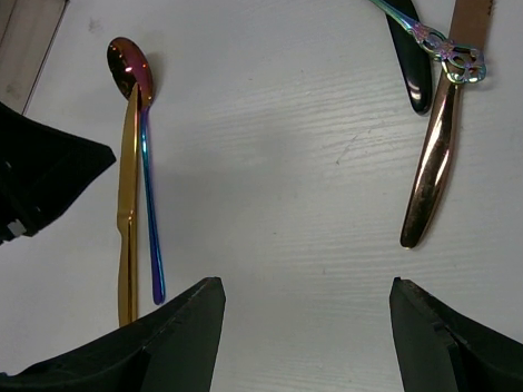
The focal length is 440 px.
Would moving the gripper to the right take it toward the gold knife at pixel column 470, row 21?
A. No
B. Yes
=> B
From the camera's view, does the iridescent spoon at pixel column 462, row 61 sit left or right of the gripper?
A. left
B. right
=> B
